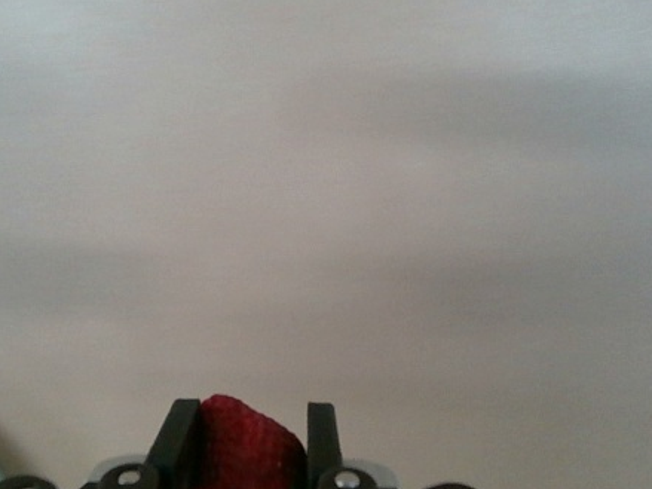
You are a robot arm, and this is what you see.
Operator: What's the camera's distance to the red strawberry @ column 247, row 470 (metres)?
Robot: 0.138 m.
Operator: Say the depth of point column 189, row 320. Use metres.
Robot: 0.315 m.
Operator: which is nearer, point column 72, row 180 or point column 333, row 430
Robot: Point column 333, row 430.
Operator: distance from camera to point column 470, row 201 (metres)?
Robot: 0.301 m.
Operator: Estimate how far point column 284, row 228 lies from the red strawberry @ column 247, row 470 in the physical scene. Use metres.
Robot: 0.175 m.
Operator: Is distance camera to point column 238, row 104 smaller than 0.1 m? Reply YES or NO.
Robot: NO.
